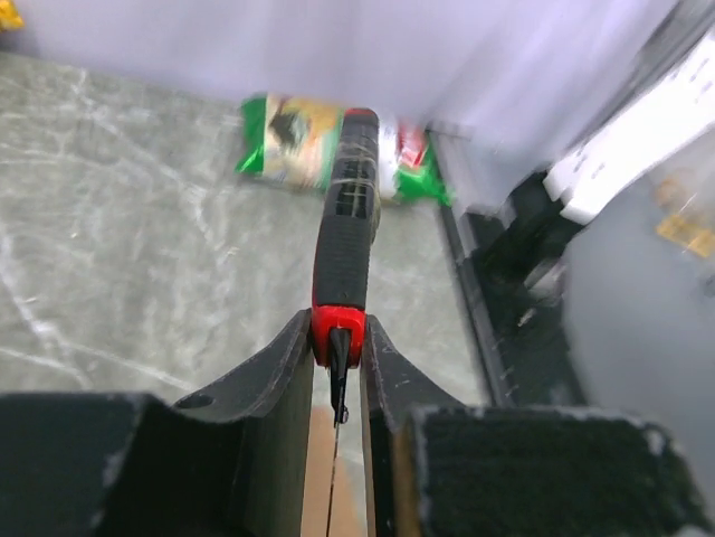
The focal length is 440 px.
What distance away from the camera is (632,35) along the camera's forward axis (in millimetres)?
663

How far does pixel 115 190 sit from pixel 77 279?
4.60 inches

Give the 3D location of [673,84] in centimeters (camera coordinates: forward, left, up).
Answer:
(39.6, -29.0, 17.1)

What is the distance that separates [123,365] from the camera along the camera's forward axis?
379mm

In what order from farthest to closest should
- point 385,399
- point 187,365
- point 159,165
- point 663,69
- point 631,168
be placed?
point 663,69 → point 159,165 → point 631,168 → point 187,365 → point 385,399

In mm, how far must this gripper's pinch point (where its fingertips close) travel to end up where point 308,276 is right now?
351

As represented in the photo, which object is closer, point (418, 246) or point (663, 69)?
point (418, 246)

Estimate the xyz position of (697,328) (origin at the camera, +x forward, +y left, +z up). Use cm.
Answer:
(69.5, -54.9, -9.2)

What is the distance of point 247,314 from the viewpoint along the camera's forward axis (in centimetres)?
44.6

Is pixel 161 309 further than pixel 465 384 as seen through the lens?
No

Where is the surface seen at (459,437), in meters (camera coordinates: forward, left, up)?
(0.032, -0.008, -0.012)

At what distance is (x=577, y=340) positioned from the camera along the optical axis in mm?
583

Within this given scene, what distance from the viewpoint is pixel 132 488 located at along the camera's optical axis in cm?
3.1

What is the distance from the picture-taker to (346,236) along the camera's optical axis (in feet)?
0.462

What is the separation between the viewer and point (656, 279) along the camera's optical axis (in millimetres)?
733

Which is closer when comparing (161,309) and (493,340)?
(161,309)

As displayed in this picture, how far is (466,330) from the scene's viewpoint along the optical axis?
1.746 ft

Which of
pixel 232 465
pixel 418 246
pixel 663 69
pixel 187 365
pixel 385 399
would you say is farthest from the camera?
pixel 663 69

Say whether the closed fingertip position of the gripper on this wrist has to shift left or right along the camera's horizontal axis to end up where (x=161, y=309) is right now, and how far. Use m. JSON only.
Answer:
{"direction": "left", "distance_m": 0.181}

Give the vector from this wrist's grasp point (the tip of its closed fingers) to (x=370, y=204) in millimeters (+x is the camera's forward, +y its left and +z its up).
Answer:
(3, -11, 41)

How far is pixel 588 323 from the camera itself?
610mm

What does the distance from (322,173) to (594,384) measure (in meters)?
0.430

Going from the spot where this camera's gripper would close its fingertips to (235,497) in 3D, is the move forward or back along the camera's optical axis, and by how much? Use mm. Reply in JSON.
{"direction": "back", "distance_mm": 108}

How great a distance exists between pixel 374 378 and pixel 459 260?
523 mm

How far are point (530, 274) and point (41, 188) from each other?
575mm

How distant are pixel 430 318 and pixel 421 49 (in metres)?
0.401

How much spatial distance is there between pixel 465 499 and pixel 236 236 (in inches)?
19.27
